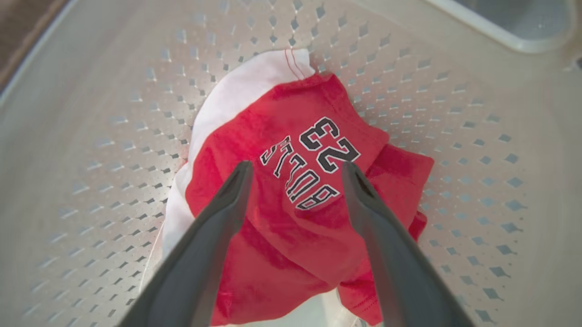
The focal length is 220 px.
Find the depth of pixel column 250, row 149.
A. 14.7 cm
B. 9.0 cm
A
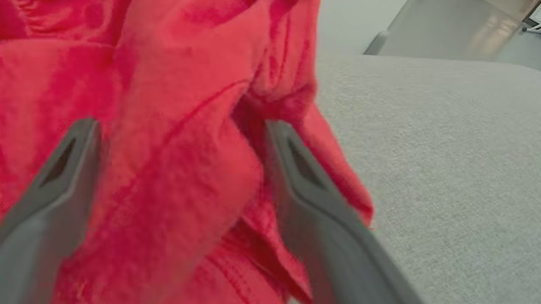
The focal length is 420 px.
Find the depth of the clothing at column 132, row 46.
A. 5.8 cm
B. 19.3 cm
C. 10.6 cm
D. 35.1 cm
C
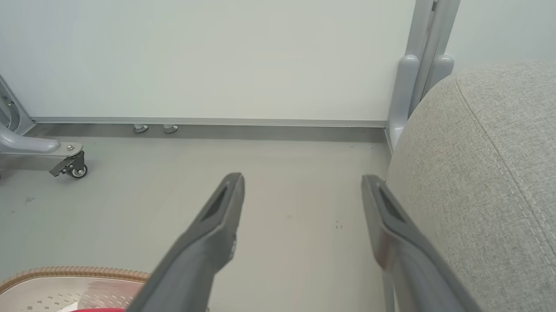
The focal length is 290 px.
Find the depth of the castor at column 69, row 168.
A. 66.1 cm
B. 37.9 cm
A
